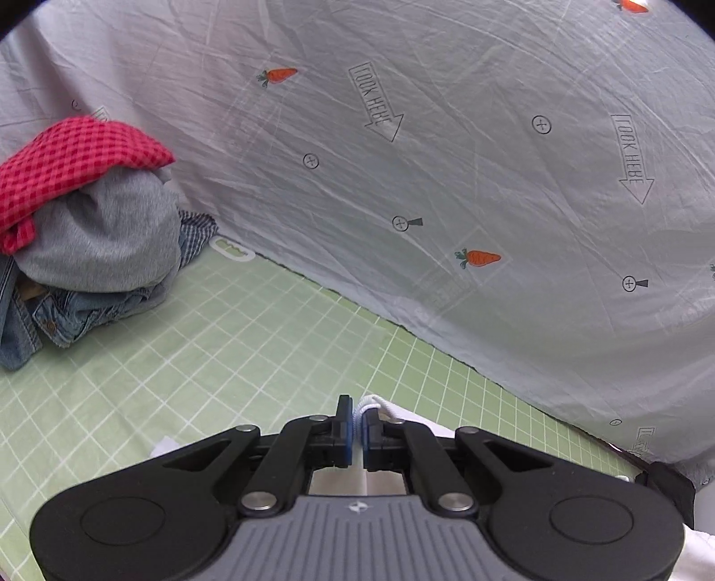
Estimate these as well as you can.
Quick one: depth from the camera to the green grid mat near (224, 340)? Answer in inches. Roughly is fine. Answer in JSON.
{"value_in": 17}
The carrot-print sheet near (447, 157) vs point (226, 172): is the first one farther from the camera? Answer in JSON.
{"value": false}
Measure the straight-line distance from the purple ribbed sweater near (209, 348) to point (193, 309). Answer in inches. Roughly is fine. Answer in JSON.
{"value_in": null}
